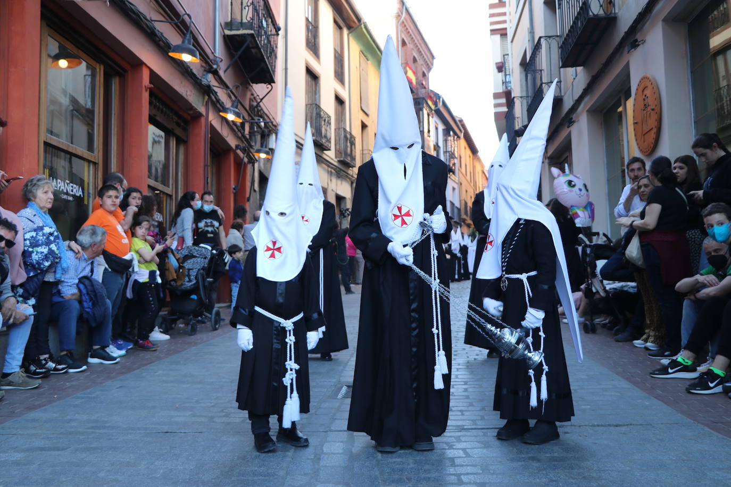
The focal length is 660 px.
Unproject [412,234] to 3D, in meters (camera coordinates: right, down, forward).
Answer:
(0.30, -0.06, 4.16)

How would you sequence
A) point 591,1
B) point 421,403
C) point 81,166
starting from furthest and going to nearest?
point 591,1, point 81,166, point 421,403

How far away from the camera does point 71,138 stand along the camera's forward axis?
8.53 m

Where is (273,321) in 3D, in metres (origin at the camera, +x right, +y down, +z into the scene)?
(-0.59, 0.50, 4.29)

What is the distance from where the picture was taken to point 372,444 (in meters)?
4.13

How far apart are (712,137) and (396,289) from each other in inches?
167

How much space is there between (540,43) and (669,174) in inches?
381

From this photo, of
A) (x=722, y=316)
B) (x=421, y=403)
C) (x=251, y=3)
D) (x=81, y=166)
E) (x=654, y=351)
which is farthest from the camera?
(x=251, y=3)

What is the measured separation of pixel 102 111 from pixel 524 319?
300 inches

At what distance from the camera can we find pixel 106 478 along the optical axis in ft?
11.6

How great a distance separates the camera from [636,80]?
9984 mm

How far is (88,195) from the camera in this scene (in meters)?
8.97

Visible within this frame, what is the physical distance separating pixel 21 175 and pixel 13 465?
386cm

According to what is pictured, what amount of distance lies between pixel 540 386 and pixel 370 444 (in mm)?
1122

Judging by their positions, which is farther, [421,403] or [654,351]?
[654,351]

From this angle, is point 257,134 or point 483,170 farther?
point 483,170

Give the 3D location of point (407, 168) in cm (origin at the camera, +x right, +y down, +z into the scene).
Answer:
(27, -47, 420)

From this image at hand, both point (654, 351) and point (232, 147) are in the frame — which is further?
point (232, 147)

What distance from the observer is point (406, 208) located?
13.6 ft

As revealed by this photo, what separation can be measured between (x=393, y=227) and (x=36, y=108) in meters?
4.90

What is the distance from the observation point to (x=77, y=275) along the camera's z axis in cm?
684

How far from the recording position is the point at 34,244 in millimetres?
6168

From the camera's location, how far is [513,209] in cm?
439
